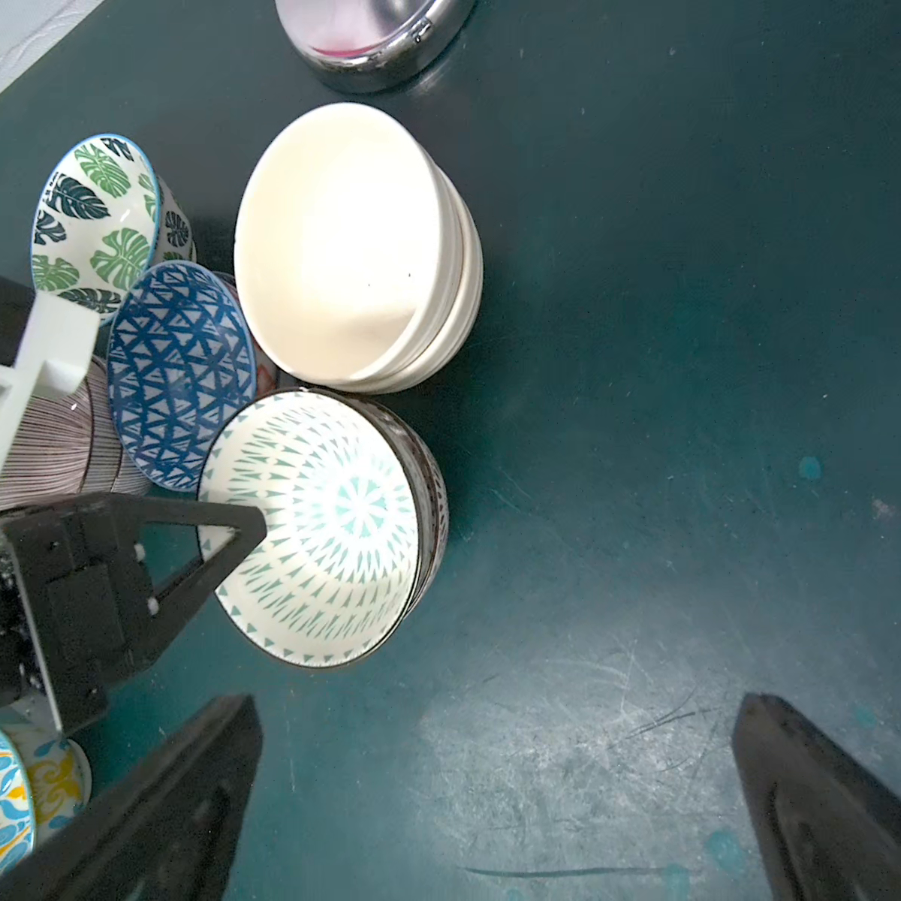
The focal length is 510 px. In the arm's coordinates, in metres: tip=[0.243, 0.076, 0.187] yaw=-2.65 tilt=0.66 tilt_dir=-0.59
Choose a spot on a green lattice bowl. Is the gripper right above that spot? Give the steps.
Green lattice bowl: at (326, 530)
Going straight down, the gripper lands at: (599, 583)
Error right in the picture ≈ -0.147 m
Error up in the picture ≈ 0.024 m
Picture right, in the arm's axes = (cos(yaw), sin(yaw)) = (cos(-2.65), sin(-2.65)) = (-0.882, -0.472)
Picture up, in the arm's axes = (-sin(yaw), cos(yaw)) = (0.472, -0.882)
Move = error right * picture right + error up * picture up = -0.147 * (-0.882, -0.472) + 0.024 * (0.472, -0.882) = (0.141, 0.048) m
Goal = tip + move = (0.243, 0.076) + (0.141, 0.048) = (0.384, 0.124) m
Distance to move = sqrt(0.141^2 + 0.048^2) = 0.149 m
Lined up (within 0.02 m)? 0.149 >= 0.02, so no
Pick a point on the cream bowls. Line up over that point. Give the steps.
Cream bowls: at (343, 233)
Going straight down, the gripper lands at: (599, 583)
Error right in the picture ≈ -0.129 m
Error up in the picture ≈ 0.177 m
Picture right, in the arm's axes = (cos(yaw), sin(yaw)) = (cos(-2.65), sin(-2.65)) = (-0.882, -0.472)
Picture up, in the arm's axes = (-sin(yaw), cos(yaw)) = (0.472, -0.882)
Move = error right * picture right + error up * picture up = -0.129 * (-0.882, -0.472) + 0.177 * (0.472, -0.882) = (0.197, -0.095) m
Goal = tip + move = (0.243, 0.076) + (0.197, -0.095) = (0.440, -0.019) m
Distance to move = sqrt(0.197^2 + (-0.095)^2) = 0.219 m
Already lined up (within 0.02 m)? 0.219 >= 0.02, so no
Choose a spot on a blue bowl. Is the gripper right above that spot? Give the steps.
Blue bowl: at (178, 374)
Going straight down, the gripper lands at: (599, 583)
Error right in the picture ≈ -0.259 m
Error up in the picture ≈ 0.115 m
Picture right, in the arm's axes = (cos(yaw), sin(yaw)) = (cos(-2.65), sin(-2.65)) = (-0.882, -0.472)
Picture up, in the arm's axes = (-sin(yaw), cos(yaw)) = (0.472, -0.882)
Move = error right * picture right + error up * picture up = -0.259 * (-0.882, -0.472) + 0.115 * (0.472, -0.882) = (0.283, 0.021) m
Goal = tip + move = (0.243, 0.076) + (0.283, 0.021) = (0.526, 0.097) m
Distance to move = sqrt(0.283^2 + 0.021^2) = 0.284 m
Lined up (within 0.02 m)? 0.284 >= 0.02, so no
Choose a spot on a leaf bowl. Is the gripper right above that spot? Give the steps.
Leaf bowl: at (93, 218)
Going straight down, the gripper lands at: (599, 583)
Error right in the picture ≈ -0.358 m
Error up in the picture ≈ 0.232 m
Picture right, in the arm's axes = (cos(yaw), sin(yaw)) = (cos(-2.65), sin(-2.65)) = (-0.882, -0.472)
Picture up, in the arm's axes = (-sin(yaw), cos(yaw)) = (0.472, -0.882)
Move = error right * picture right + error up * picture up = -0.358 * (-0.882, -0.472) + 0.232 * (0.472, -0.882) = (0.425, -0.036) m
Goal = tip + move = (0.243, 0.076) + (0.425, -0.036) = (0.668, 0.040) m
Distance to move = sqrt(0.425^2 + (-0.036)^2) = 0.427 m
Lined up (within 0.02 m)? 0.427 >= 0.02, so no
